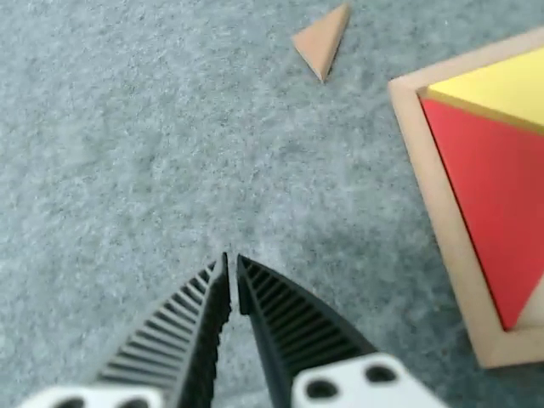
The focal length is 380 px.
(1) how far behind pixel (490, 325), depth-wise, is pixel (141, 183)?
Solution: 9.5 cm
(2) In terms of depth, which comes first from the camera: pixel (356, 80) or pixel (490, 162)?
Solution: pixel (490, 162)
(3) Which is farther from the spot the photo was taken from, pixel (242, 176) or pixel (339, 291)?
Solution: pixel (242, 176)
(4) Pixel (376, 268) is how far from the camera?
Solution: 16.0 cm
